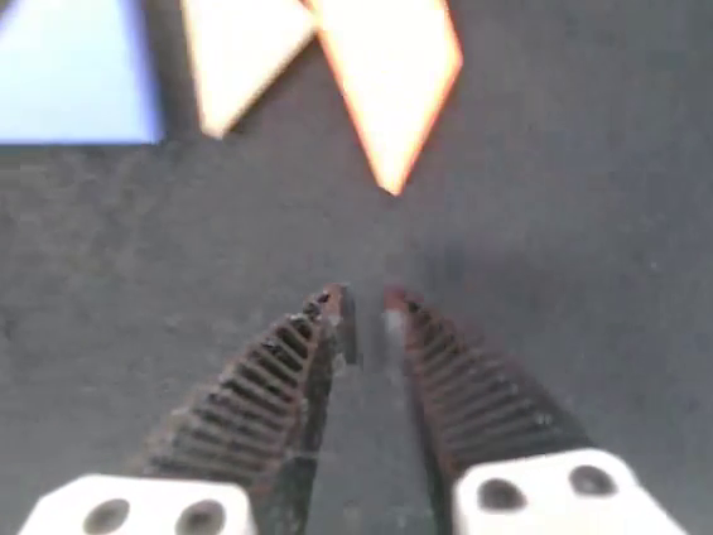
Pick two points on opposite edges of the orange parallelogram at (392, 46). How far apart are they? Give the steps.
Real size ≈ 2.9 cm
Edges: (333, 70), (450, 23)
Size in the image = √((450 - 333)² + (70 - 23)²) = 126 px
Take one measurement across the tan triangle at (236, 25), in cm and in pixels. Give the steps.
Real size ≈ 2.8 cm
Edges: (187, 34), (310, 14)
Size in the image = √((310 - 187)² + (34 - 14)²) = 125 px
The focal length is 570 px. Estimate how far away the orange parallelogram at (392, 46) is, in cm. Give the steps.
Distance = focal length · real size / size in the image = 570 · 2.9 / 126 = 13.1 cm
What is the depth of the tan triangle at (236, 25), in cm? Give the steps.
Distance = focal length · real size / size in the image = 570 · 2.8 / 125 = 12.8 cm
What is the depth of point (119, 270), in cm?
14.6
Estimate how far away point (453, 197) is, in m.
0.151
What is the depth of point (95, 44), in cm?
12.3
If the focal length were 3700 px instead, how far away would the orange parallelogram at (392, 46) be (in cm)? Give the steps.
Distance = focal length · real size / size in the image = 3700 · 2.9 / 126 = 85.2 cm
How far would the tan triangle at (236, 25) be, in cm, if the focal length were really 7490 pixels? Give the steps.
Distance = focal length · real size / size in the image = 7490 · 2.8 / 125 = 167.8 cm
